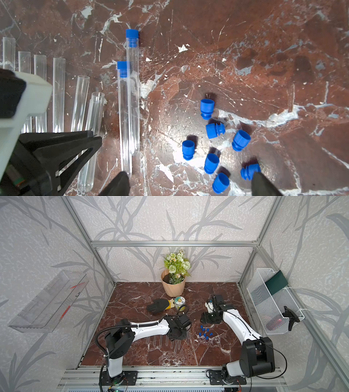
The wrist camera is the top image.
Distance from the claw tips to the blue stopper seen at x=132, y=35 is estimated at 174 millimeters.
